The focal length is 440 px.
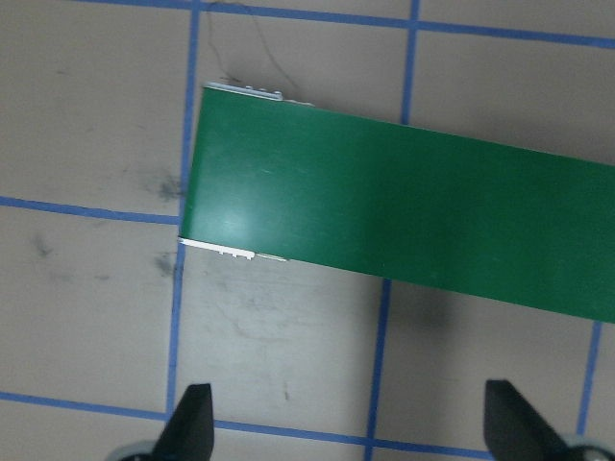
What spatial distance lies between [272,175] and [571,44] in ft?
1.173

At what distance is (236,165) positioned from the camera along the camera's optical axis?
0.436 m

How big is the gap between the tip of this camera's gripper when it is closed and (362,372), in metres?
0.380

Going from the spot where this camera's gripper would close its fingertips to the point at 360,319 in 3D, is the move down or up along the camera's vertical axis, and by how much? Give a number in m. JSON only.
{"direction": "down", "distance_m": 0.046}

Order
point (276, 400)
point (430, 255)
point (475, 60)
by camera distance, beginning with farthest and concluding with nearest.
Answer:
point (276, 400) > point (475, 60) > point (430, 255)

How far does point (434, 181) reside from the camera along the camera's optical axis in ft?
1.417

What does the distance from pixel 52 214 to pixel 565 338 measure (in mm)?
613

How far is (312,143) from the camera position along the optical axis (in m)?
0.433

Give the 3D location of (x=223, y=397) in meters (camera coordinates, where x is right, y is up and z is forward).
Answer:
(-0.106, -0.200, 0.532)

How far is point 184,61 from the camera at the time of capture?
50.0cm

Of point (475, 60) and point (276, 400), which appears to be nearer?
point (475, 60)

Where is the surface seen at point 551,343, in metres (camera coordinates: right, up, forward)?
(0.275, -0.131, 0.510)

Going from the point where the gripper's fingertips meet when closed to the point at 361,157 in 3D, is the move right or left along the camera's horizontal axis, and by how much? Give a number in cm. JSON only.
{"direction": "right", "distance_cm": 3.7}

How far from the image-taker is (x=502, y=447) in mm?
132

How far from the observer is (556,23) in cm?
48.1

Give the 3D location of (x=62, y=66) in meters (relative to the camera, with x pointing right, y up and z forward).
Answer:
(-0.284, 0.187, 0.506)

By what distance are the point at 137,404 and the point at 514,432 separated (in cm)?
51.6

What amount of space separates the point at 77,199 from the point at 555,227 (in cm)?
51.9

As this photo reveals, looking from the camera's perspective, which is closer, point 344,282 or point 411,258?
point 411,258

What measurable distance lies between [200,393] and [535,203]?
0.394 m

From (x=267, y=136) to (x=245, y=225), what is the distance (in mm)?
89

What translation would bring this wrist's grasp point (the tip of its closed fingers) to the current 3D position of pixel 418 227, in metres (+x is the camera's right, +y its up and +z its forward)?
(0.093, 0.061, 0.275)

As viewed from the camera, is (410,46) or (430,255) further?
(410,46)

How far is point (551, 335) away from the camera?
0.509 m

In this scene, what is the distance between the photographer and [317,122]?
43.1 centimetres

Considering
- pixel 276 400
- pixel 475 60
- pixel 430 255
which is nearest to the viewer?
pixel 430 255

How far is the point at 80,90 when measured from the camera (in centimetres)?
50.8
